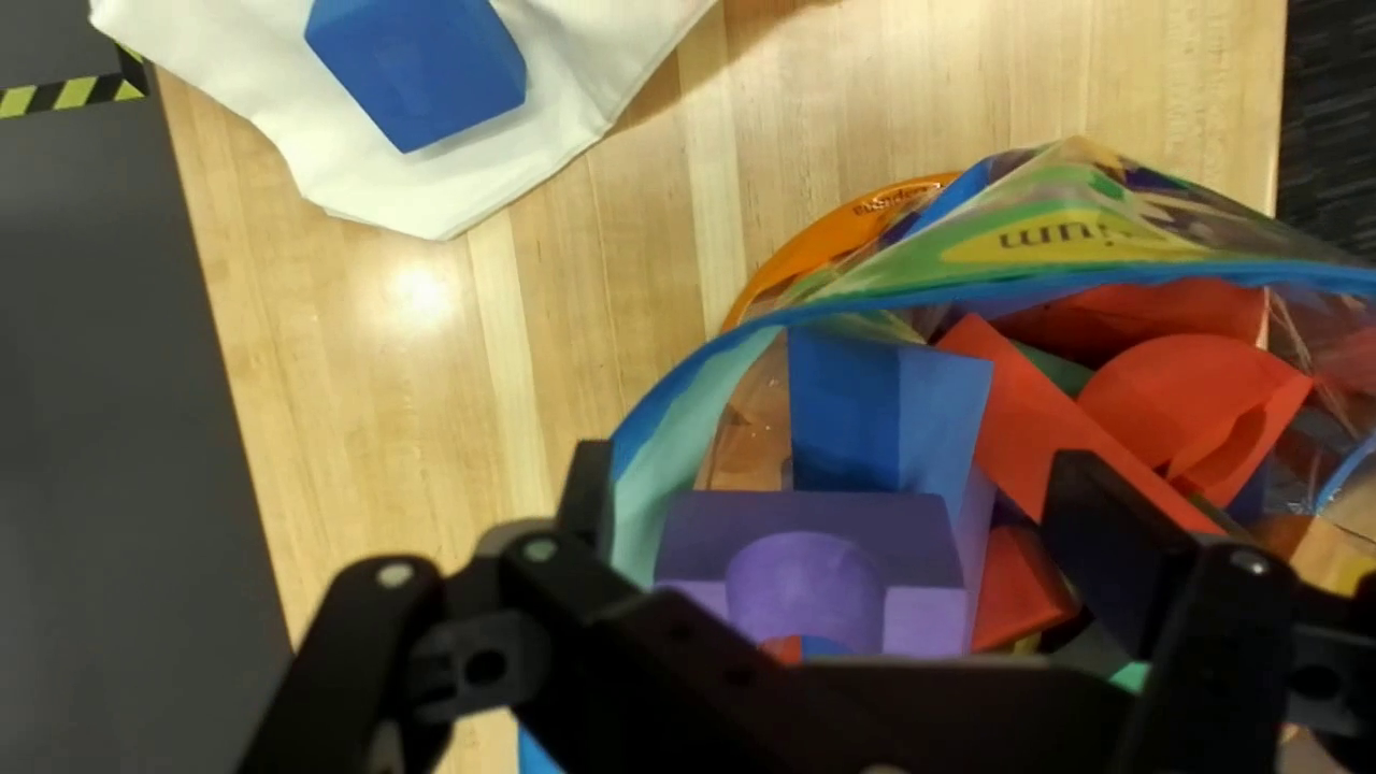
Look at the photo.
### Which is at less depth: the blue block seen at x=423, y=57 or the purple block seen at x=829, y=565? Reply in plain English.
Between the purple block seen at x=829, y=565 and the blue block seen at x=423, y=57, the nearer to the camera turns out to be the purple block.

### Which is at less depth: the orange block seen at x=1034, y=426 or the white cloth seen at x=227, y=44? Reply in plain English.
Between the white cloth seen at x=227, y=44 and the orange block seen at x=1034, y=426, the nearer to the camera turns out to be the orange block.

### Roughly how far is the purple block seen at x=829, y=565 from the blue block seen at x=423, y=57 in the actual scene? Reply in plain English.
The estimated distance from the blue block seen at x=423, y=57 to the purple block seen at x=829, y=565 is 31.3 centimetres.

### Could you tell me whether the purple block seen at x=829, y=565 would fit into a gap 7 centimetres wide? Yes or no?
Yes.

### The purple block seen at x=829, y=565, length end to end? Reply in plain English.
Along its longest axis, the purple block seen at x=829, y=565 measures 7.6 centimetres.

